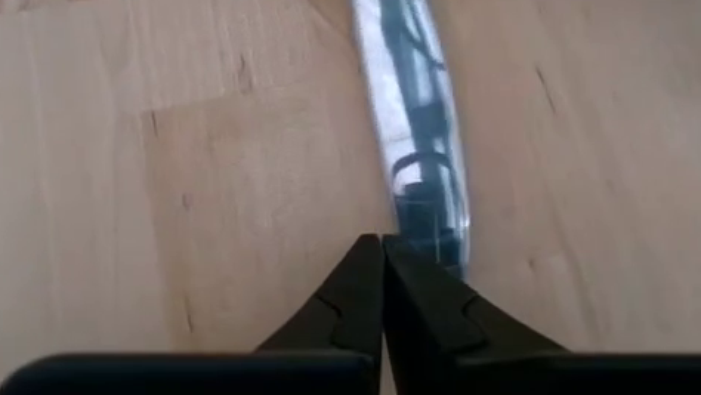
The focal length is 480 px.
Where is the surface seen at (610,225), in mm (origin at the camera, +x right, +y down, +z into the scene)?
(57, 6, 106)

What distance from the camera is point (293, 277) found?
0.10 meters

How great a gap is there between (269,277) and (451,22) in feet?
0.24

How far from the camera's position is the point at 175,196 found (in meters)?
0.10

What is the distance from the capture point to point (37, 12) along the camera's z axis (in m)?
0.10

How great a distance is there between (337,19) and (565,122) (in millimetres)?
59

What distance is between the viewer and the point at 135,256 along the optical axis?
10.0cm

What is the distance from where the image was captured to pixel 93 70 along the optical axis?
0.343ft

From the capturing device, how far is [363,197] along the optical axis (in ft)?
0.37

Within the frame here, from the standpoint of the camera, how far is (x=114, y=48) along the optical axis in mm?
105

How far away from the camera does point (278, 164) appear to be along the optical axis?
0.355 feet

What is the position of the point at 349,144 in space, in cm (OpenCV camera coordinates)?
(0.0, -1.3, 11.3)

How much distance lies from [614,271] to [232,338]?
0.272 ft

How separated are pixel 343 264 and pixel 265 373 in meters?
0.05

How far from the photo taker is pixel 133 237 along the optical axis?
10.1cm

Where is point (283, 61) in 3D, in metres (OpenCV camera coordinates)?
(-0.016, -0.032, 0.112)

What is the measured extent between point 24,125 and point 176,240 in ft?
0.14

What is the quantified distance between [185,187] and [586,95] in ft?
0.30
